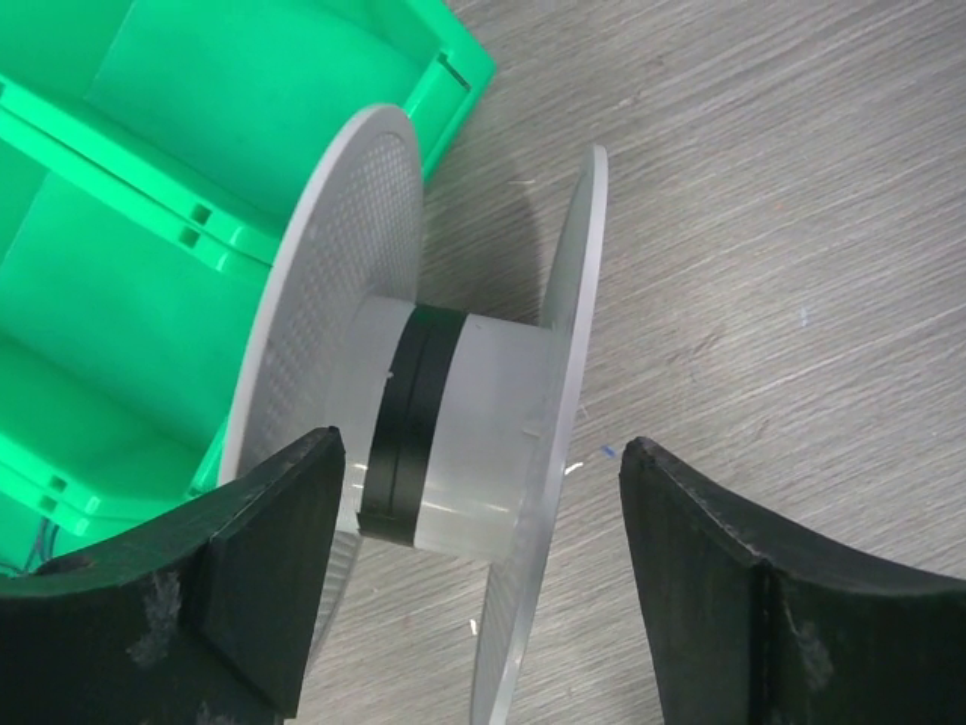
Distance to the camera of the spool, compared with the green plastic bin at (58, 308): closer.
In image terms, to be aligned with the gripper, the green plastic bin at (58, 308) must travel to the right.
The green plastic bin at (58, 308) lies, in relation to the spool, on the left side of it in the image.
